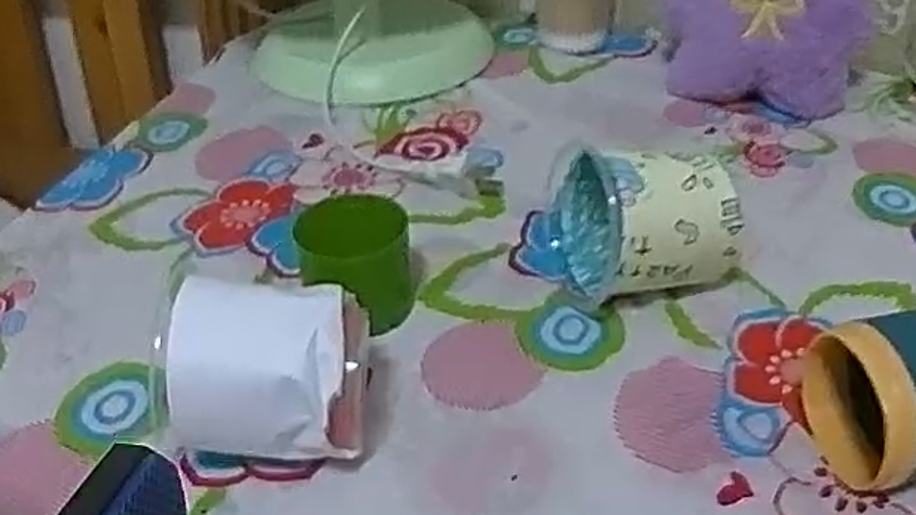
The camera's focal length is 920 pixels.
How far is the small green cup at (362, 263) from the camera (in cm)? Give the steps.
True size ≈ 5.0 cm
Edges: (298, 273), (411, 256)
Size in the image = √((411 − 298)² + (273 − 256)²) = 114 px
Depth = focal length × true size / size in the image = 920 × 5.0 / 114 = 40.4 cm
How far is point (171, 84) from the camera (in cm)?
82.7
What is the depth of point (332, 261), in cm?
37.6
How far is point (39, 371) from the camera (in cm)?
36.4
